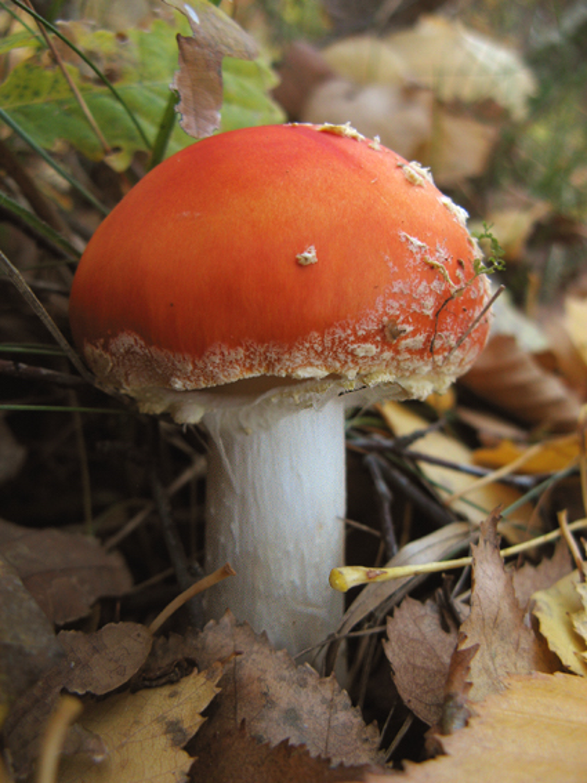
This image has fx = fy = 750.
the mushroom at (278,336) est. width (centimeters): 7.2
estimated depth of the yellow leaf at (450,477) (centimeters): 19.8
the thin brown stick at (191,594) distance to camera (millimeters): 139
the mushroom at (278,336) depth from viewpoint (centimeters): 12.3
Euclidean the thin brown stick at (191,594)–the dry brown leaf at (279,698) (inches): 1.0
